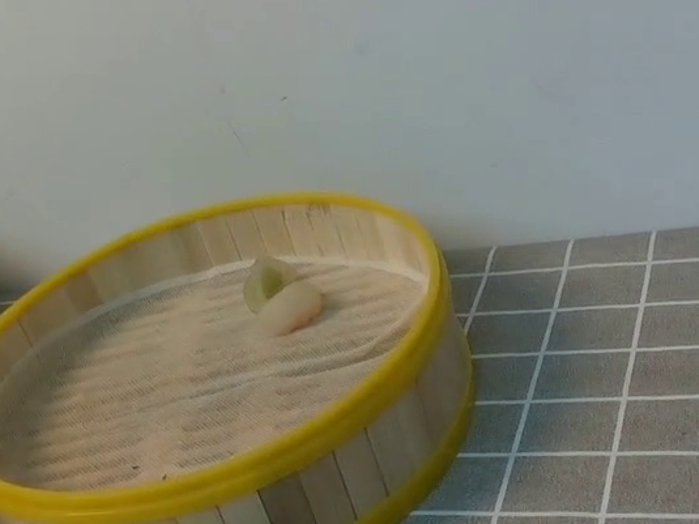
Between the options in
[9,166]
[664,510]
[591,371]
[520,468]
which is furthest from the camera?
[9,166]

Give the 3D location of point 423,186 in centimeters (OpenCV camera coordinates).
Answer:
(4.5, -4.6, 72.2)

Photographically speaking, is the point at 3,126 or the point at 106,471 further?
the point at 3,126

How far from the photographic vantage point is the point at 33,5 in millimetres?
729

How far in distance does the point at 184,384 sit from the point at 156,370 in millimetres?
27

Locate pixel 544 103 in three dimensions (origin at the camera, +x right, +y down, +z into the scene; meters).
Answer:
(0.110, -0.089, 0.671)

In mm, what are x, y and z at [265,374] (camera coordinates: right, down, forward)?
(-44, 59, 622)

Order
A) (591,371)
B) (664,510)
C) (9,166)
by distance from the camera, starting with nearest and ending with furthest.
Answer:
(664,510) → (591,371) → (9,166)

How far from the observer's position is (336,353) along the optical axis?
61.8cm

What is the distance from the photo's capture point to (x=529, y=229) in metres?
0.718

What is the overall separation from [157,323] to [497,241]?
212 millimetres

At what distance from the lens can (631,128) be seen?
2.176 ft

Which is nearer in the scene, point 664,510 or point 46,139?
point 664,510

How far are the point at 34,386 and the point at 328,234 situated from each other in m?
0.185

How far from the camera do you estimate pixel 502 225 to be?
72.2cm

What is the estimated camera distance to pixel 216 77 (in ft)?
2.367

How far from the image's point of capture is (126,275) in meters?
0.713

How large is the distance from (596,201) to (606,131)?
0.152 ft

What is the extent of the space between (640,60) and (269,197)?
223 millimetres

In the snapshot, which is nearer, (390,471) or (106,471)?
(390,471)

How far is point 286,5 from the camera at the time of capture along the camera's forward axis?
68.2 centimetres

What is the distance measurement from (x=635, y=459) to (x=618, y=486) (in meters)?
0.018

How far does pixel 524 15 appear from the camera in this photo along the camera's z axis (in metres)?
0.644
